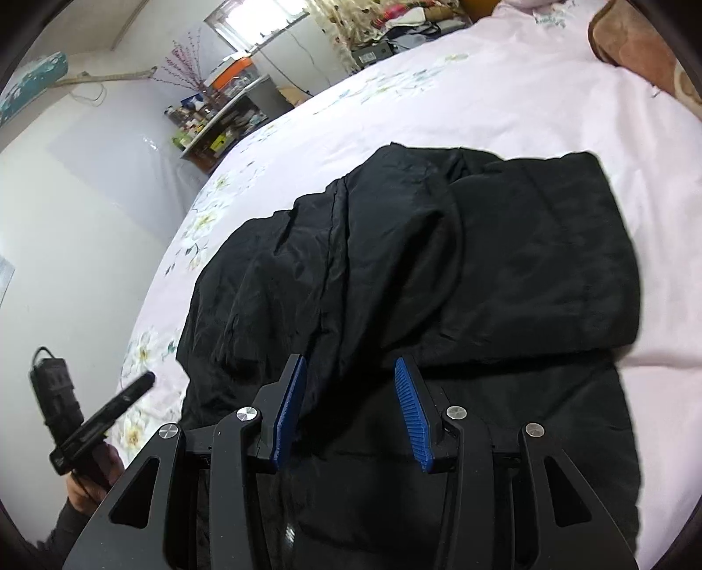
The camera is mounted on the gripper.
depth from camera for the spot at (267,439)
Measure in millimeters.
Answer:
The camera is 66 millimeters from the spot at (267,439).
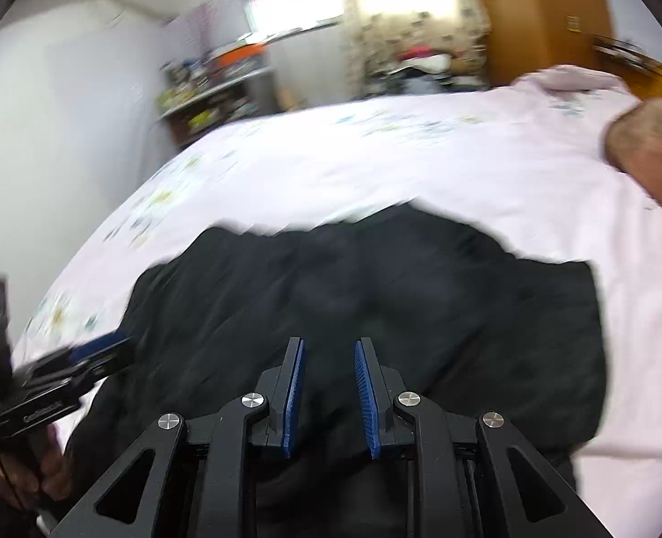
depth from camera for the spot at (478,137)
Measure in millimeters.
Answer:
The camera is 484 millimeters from the spot at (478,137).
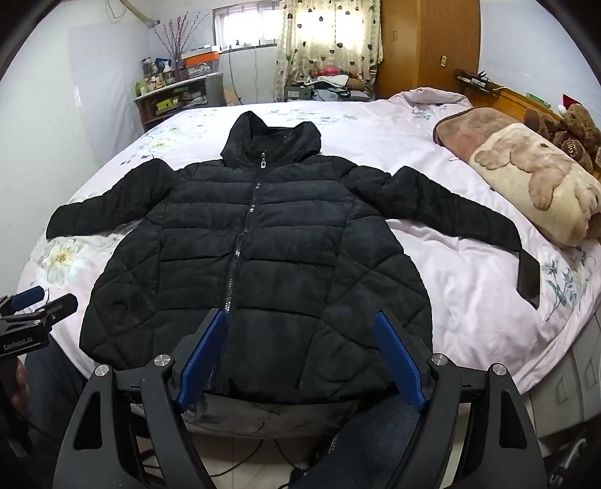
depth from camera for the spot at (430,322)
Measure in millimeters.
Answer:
The camera is 211 millimeters from the spot at (430,322).
